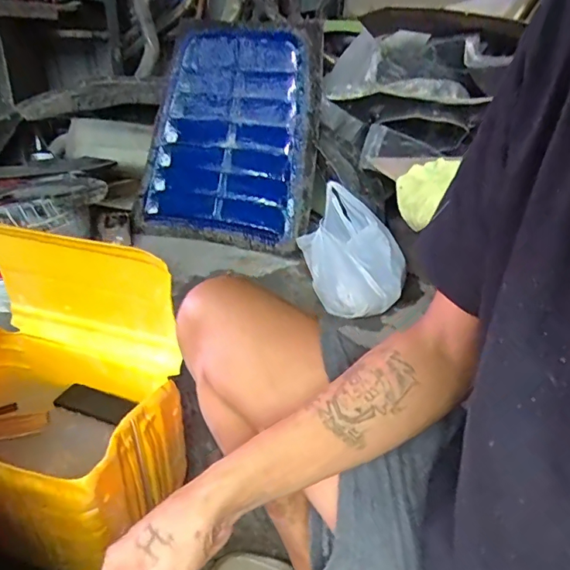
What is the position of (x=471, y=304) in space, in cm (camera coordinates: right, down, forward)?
(13.1, 1.4, 32.9)

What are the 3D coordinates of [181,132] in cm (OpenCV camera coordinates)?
(-38.1, -56.1, 172.5)

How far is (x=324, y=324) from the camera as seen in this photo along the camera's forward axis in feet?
4.43

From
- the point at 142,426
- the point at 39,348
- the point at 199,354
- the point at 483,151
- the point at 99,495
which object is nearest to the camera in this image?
the point at 483,151

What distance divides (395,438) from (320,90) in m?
1.37

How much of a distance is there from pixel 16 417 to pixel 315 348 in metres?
0.58

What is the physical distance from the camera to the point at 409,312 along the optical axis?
53.58 inches

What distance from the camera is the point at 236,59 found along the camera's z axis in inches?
61.13

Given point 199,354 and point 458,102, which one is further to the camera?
point 458,102

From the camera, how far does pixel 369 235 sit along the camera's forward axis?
1.36m

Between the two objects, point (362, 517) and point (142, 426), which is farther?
point (142, 426)

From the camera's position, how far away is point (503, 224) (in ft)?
0.94

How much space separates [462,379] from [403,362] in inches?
2.07

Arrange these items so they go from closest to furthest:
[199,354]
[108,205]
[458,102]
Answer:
1. [199,354]
2. [458,102]
3. [108,205]

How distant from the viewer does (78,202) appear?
1.48 metres

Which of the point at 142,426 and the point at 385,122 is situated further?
the point at 385,122

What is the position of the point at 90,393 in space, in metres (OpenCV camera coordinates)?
(-0.340, 0.190, 0.821)

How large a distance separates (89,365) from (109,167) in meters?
1.21

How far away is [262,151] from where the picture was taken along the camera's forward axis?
5.285ft

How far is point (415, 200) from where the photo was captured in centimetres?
100.7

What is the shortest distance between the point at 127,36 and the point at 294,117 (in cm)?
94.2

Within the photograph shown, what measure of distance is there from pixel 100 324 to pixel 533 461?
2.313 ft

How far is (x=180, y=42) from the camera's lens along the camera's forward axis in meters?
1.61
